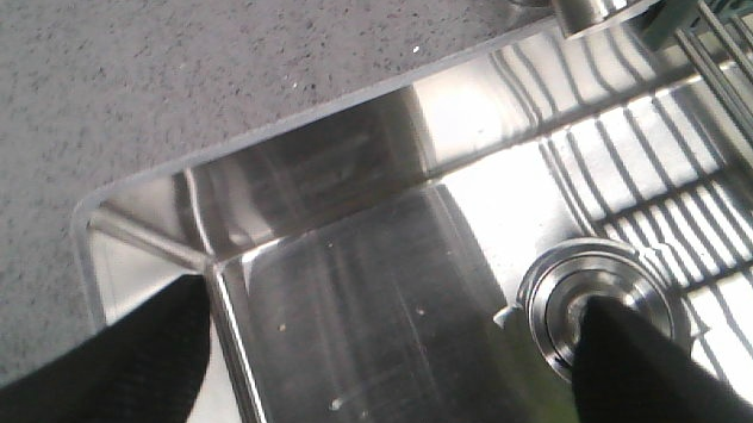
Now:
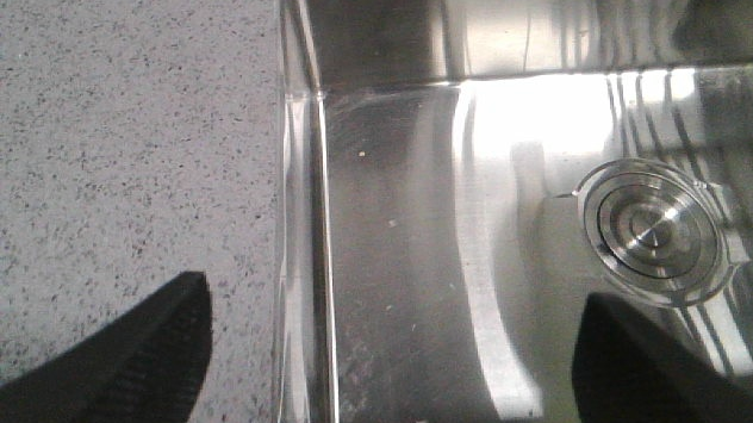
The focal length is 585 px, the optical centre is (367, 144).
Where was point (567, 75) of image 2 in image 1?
[480, 157]
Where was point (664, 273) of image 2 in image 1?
hidden
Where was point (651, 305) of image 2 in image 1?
hidden
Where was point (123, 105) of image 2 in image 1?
out of view
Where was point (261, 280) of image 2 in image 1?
out of view
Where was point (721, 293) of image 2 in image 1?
hidden
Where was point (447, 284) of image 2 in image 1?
out of view
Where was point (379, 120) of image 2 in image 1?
[291, 279]
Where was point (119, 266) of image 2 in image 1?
out of view
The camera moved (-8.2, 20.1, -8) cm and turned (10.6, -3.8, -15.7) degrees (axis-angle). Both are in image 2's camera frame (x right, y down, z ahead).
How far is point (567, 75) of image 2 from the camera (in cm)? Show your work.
Same point in image 1: (480, 157)
Lens distortion: small
Without the rotation = (480, 157) rotated by (-10.6, 3.8, 15.7) degrees = (501, 304)
Shift in y = 304 − 75 = 229 px
Pixels from centre = 304 − 144 = 160 px
Depth = (focal length × move down − pixels from centre × move ahead) / shift = (585 × 20.1 − 160 × (-8)) / 229 = (11758.5 − (-1280)) / 229 = 13038.5 / 229 = 56.9 cm
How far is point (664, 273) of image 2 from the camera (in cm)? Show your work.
Same point in image 1: hidden, so can't triangulate
Depth by eye ≈ 48.1 cm
